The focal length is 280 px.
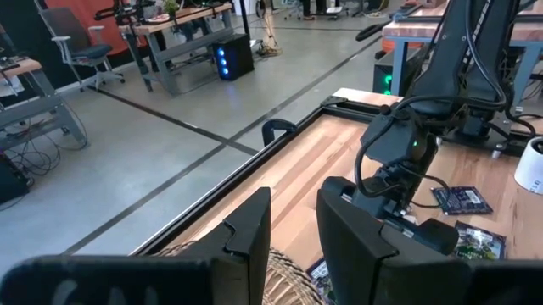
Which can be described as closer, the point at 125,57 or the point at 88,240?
the point at 88,240

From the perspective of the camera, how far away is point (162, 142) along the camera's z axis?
2528mm

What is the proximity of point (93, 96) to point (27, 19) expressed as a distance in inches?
43.44

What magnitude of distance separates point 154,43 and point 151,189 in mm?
1832

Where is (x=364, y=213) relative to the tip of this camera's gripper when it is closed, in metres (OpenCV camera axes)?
(0.017, -0.001, -0.027)

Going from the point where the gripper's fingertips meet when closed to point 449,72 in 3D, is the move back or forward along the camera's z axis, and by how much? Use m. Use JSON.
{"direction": "forward", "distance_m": 0.226}

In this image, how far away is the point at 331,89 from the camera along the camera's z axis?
117.73 inches

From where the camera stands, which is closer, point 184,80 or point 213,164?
point 213,164

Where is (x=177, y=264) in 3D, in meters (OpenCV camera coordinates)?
(-0.012, 0.014, 0.034)

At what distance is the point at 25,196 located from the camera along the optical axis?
6.951 ft

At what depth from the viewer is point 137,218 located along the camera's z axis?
1.770m

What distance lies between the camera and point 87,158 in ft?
8.126

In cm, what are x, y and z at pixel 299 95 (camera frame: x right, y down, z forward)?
(28.7, -64.1, 297.6)

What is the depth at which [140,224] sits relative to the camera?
171.7 centimetres

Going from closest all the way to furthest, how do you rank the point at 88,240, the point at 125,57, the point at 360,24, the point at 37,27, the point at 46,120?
the point at 88,240 < the point at 46,120 < the point at 37,27 < the point at 125,57 < the point at 360,24

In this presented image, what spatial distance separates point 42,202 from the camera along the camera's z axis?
80.34 inches

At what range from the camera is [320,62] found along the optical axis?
12.217 feet

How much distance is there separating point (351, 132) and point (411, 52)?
1444 mm

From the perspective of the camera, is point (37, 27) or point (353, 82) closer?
point (353, 82)

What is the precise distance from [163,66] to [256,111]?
51.43 inches

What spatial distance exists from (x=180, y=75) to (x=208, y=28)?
88.2cm

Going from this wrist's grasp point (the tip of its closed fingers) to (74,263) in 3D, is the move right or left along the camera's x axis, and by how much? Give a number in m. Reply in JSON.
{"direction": "left", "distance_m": 0.035}

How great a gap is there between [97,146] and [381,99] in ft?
8.900

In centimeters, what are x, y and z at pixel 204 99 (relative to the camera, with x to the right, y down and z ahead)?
(-80.8, -64.3, 320.7)

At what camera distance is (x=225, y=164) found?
2115mm

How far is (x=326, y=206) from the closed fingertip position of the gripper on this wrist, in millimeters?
20

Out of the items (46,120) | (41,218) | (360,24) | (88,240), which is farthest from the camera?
(360,24)
